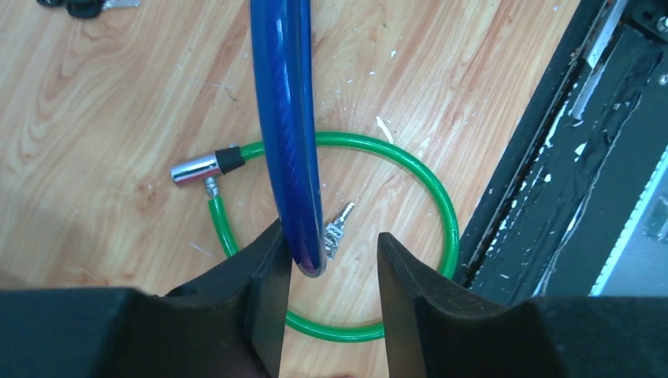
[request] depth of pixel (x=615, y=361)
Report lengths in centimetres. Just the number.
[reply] 3.0
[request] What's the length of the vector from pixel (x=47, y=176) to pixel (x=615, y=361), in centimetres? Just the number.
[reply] 37.1
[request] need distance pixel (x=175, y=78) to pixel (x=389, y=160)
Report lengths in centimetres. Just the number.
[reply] 19.9
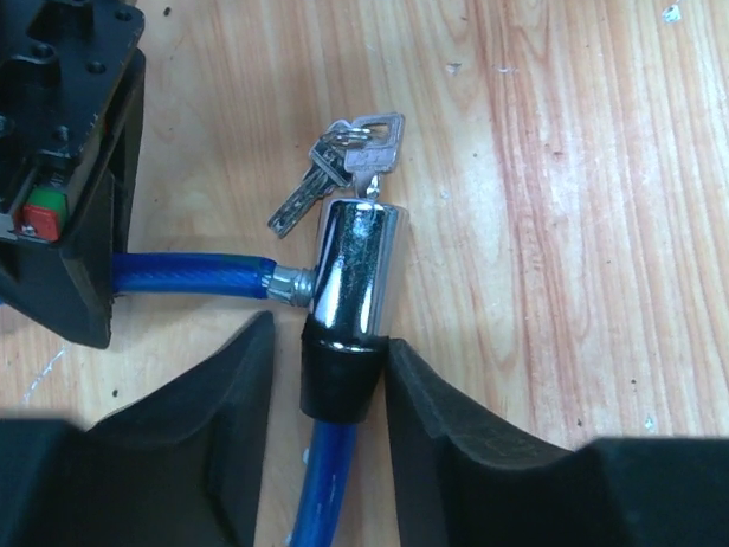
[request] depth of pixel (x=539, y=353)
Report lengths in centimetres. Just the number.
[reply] 14.6
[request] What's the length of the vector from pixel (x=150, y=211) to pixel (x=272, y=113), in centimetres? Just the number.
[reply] 5.4
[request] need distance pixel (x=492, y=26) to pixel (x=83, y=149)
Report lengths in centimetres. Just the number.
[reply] 11.9
